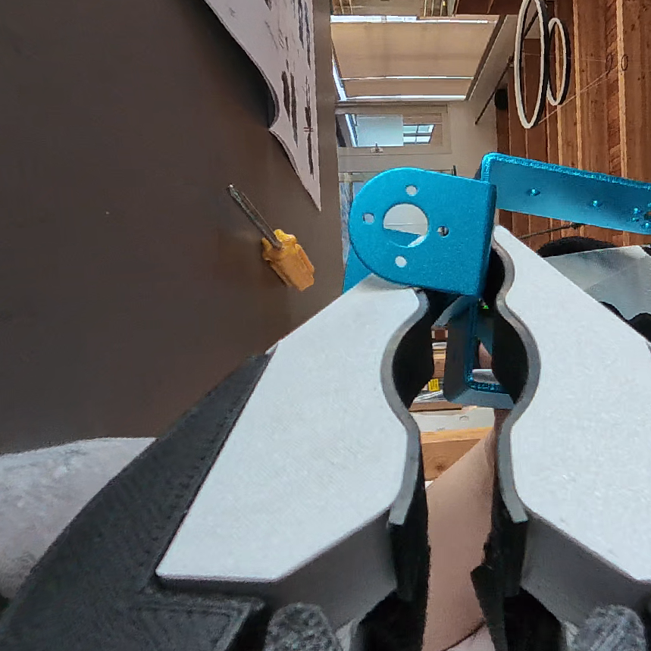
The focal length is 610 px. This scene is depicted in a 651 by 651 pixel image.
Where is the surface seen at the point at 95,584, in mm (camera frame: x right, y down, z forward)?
(-22, 27, 73)

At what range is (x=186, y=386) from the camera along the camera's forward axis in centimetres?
19.5

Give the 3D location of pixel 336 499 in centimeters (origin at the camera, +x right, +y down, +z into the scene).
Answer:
(0.2, 2.1, 7.6)

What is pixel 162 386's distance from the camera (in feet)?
0.581

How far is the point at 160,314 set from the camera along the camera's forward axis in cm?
17.7

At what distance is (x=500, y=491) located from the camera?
0.073 meters

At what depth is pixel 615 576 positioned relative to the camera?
60 mm

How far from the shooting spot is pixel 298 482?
0.259 feet

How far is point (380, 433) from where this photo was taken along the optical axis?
0.083 meters

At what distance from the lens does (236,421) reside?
9.0 centimetres

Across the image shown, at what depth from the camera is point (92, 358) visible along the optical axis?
0.460ft
